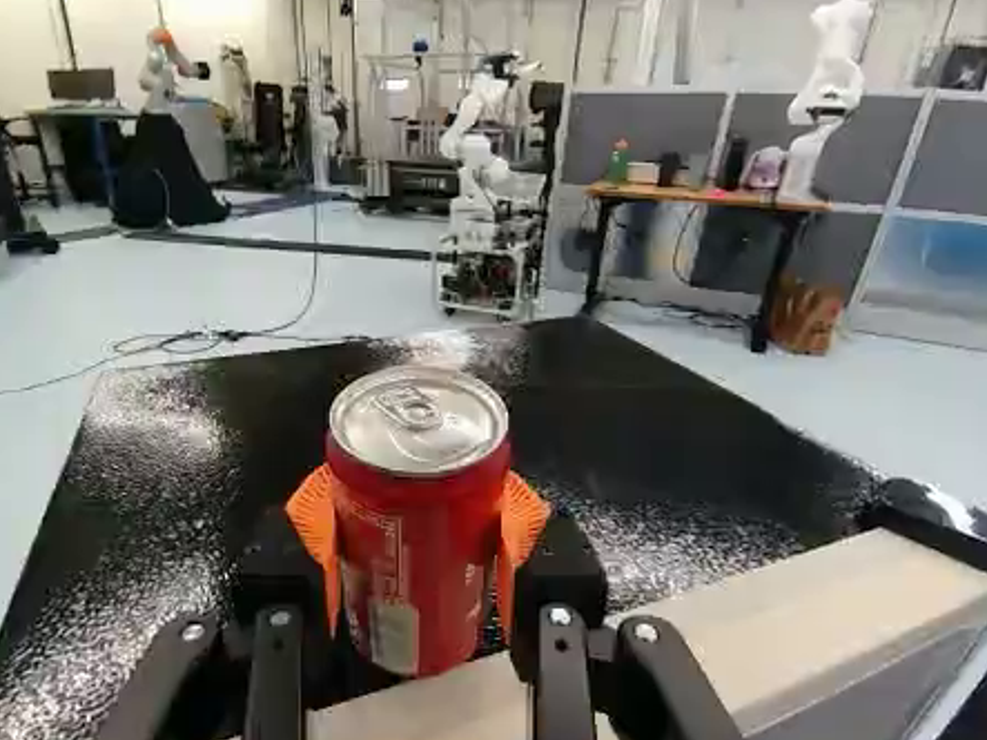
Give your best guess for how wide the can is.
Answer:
Roughly 5.0 cm.
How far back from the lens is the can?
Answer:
Roughly 15.6 cm.
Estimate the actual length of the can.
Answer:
Roughly 11.2 cm.
